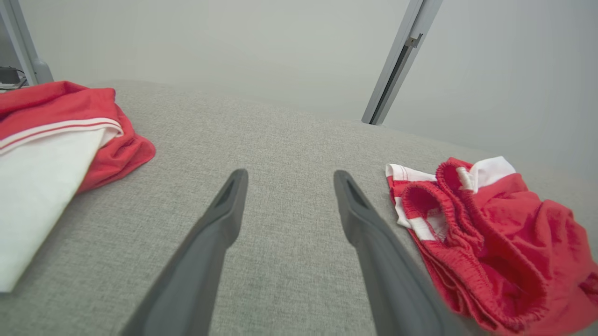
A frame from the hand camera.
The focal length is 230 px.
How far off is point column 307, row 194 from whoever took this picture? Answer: 0.217 metres
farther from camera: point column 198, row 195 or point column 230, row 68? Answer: Point column 230, row 68
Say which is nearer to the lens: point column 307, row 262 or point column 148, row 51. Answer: Point column 307, row 262
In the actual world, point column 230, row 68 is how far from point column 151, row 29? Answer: 0.216 metres
